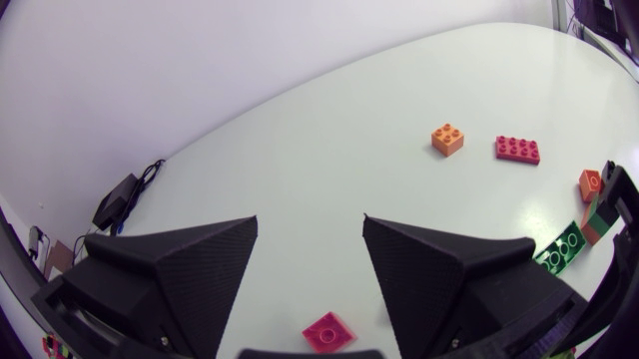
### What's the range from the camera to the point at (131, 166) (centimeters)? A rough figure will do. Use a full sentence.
From the viewpoint of this photo, the point at (131, 166) is 64 centimeters away.

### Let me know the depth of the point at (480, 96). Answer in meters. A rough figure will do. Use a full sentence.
The z-distance from the camera to the point at (480, 96) is 0.28 meters.

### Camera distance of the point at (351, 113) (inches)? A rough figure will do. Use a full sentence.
From the viewpoint of this photo, the point at (351, 113) is 15 inches away.

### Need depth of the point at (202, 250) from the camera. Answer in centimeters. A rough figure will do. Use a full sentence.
The camera sees the point at (202, 250) at a depth of 6 centimeters.

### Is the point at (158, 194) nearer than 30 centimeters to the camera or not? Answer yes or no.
no

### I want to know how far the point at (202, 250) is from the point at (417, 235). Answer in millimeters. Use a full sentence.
Measured point to point, the point at (202, 250) and the point at (417, 235) are 74 millimeters apart.

